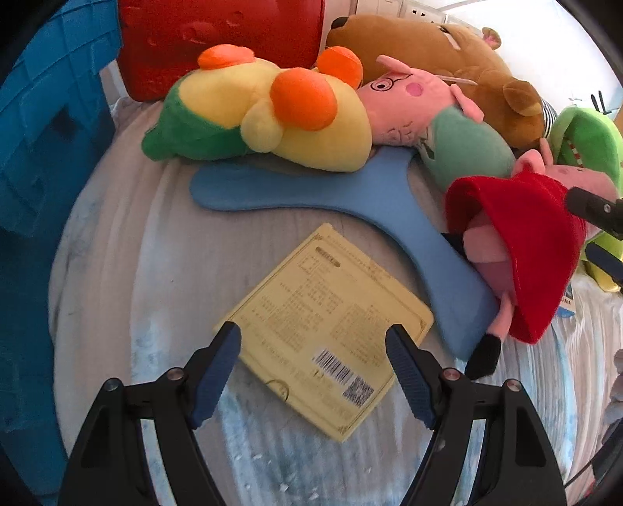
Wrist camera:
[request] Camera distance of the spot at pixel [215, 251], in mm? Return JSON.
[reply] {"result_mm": 152}
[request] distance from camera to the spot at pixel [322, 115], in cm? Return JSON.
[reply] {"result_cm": 11.9}
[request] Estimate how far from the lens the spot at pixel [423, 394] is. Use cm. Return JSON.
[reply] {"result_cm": 6.6}
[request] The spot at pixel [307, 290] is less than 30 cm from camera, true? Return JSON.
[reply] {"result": true}
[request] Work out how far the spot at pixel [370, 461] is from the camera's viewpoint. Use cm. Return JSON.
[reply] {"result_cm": 10.5}
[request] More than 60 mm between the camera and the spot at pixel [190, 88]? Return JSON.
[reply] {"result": true}
